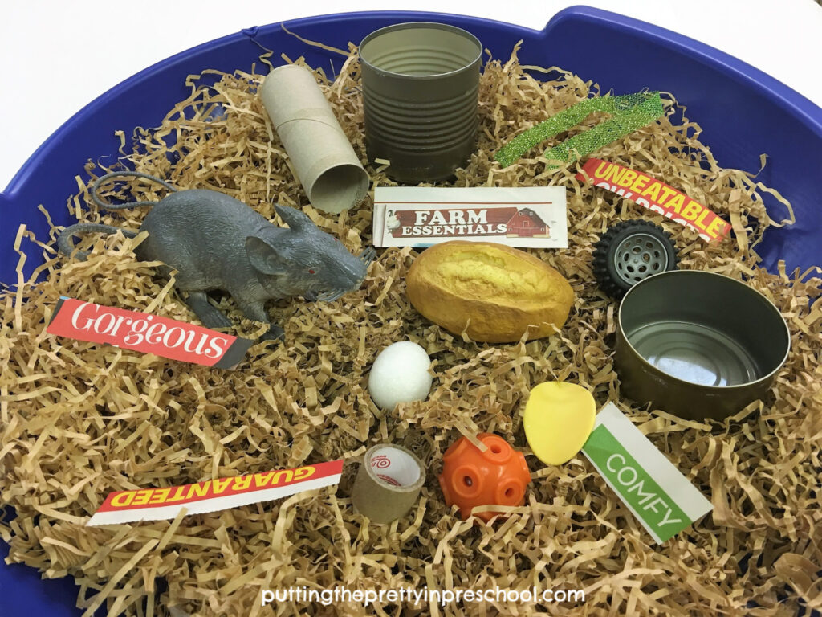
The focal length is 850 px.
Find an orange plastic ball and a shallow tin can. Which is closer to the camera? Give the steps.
Orange plastic ball: at (483, 476), depth ≈ 45.7 cm
Shallow tin can: at (697, 344), depth ≈ 53.8 cm
Compare the depths: 45.7 < 53.8
Answer: orange plastic ball
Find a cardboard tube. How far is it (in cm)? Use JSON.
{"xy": [313, 140], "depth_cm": 59.6}
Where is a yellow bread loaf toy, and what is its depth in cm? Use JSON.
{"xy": [488, 292], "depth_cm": 50.7}
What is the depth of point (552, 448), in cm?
48.0
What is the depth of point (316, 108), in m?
0.623
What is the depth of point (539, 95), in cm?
67.9
